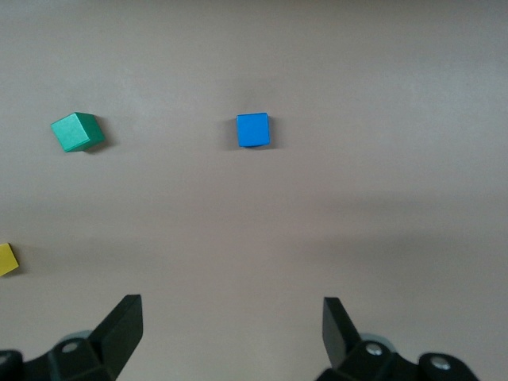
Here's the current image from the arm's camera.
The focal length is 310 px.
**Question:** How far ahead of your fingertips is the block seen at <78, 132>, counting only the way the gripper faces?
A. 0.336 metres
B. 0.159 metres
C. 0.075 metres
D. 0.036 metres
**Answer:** A

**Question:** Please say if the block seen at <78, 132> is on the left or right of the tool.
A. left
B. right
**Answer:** A

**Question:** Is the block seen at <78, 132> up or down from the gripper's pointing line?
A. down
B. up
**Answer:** B

